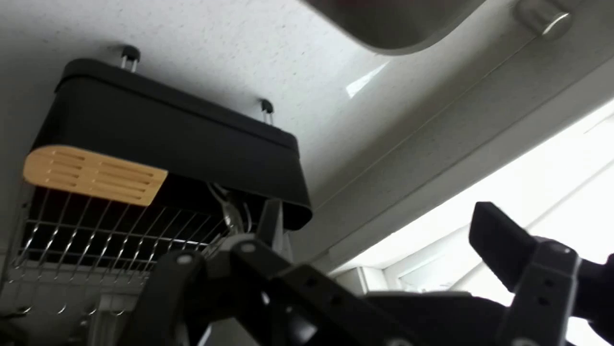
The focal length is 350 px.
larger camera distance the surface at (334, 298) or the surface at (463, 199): the surface at (463, 199)
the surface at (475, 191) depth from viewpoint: 22.1 inches
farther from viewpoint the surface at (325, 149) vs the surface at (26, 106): the surface at (325, 149)
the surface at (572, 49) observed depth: 19.7 inches
